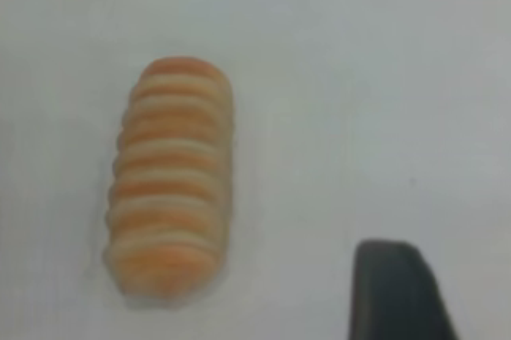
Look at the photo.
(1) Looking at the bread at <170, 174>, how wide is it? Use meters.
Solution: Somewhere near 0.064 meters.
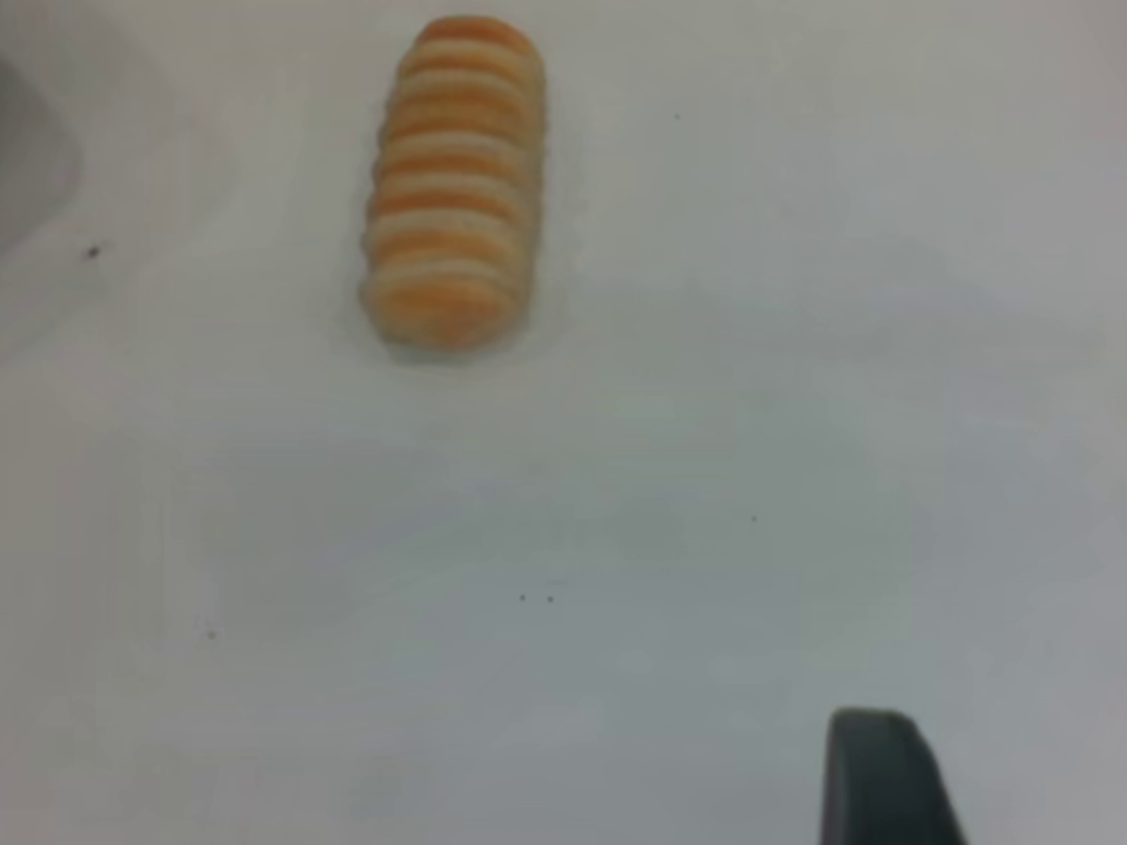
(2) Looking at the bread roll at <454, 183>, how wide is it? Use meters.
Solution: Somewhere near 0.064 meters.
